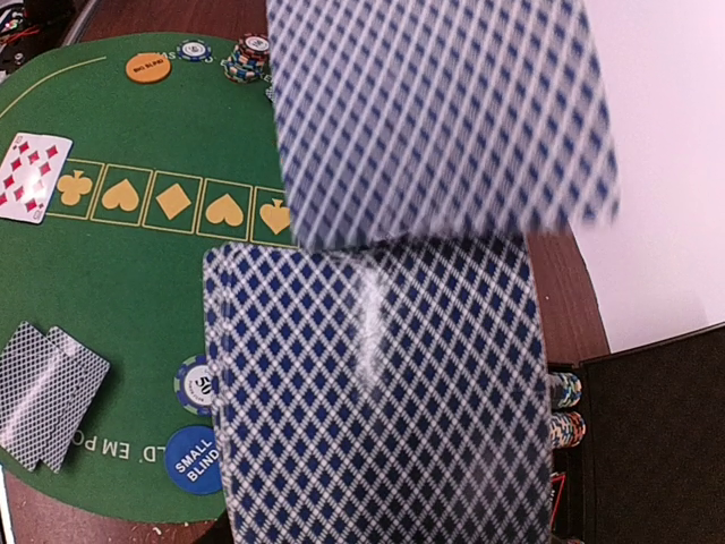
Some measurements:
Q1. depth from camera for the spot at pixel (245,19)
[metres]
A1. 0.417m.

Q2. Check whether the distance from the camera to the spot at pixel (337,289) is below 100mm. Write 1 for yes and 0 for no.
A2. 1

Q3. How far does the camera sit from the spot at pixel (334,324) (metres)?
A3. 0.067m.

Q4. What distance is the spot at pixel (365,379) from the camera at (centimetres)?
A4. 6.3cm.

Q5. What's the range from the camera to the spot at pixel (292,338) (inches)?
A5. 2.6in.

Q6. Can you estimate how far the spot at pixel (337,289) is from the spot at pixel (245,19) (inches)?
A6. 19.9in.

